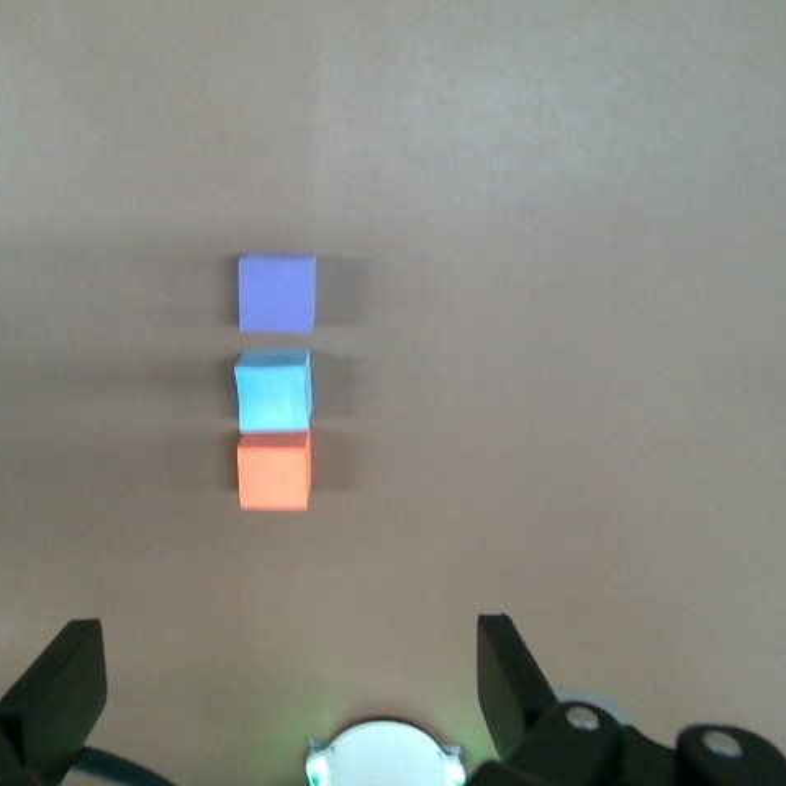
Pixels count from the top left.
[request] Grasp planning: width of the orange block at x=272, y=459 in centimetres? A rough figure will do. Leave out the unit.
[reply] 7
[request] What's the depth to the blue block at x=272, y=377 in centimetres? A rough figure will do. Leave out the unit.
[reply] 56
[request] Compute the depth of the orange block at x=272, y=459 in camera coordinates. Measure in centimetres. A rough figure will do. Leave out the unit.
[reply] 58
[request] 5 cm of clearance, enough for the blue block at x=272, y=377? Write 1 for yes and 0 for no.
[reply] 0
